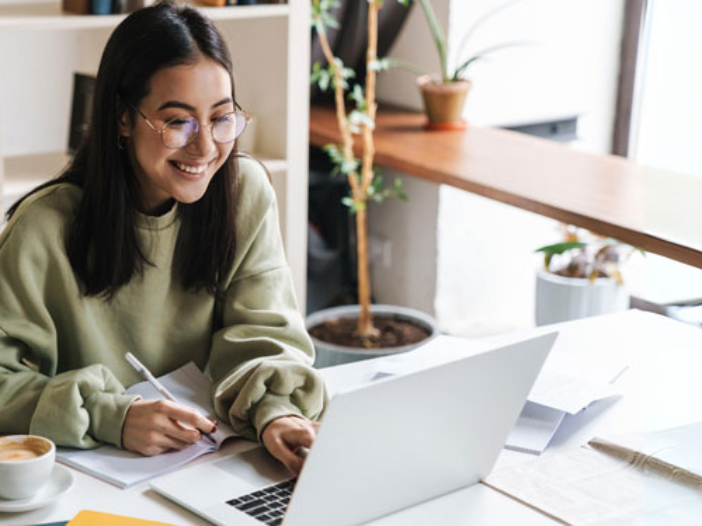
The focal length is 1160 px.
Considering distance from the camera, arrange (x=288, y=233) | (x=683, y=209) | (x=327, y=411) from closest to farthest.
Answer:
(x=327, y=411)
(x=683, y=209)
(x=288, y=233)

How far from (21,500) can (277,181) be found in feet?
5.49

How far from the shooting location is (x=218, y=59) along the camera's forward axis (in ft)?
4.95

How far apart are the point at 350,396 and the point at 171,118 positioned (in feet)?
1.79

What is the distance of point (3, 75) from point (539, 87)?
1714 millimetres

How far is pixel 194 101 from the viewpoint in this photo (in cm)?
148

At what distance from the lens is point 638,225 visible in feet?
7.55

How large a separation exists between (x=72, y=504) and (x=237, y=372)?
1.05ft

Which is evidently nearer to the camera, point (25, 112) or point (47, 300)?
point (47, 300)

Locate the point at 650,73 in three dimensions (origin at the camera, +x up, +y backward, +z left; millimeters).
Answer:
(589, -3653, -930)

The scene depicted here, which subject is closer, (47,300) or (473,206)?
(47,300)

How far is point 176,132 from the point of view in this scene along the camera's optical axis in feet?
4.81

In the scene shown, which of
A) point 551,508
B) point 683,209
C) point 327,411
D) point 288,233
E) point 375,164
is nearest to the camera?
point 327,411

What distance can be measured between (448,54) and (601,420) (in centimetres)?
209

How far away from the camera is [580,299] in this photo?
131 inches

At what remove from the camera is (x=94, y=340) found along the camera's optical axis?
1564 mm

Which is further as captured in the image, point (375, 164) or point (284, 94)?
point (375, 164)

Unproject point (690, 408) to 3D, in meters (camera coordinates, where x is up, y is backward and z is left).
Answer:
(-0.20, -1.63, -0.47)

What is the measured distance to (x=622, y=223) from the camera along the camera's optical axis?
232cm

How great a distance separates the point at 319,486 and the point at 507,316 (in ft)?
9.16

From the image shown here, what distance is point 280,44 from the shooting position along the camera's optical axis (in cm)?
274

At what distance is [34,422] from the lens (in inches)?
54.8

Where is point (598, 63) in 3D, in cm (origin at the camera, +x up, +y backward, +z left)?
(65, -381, -80)
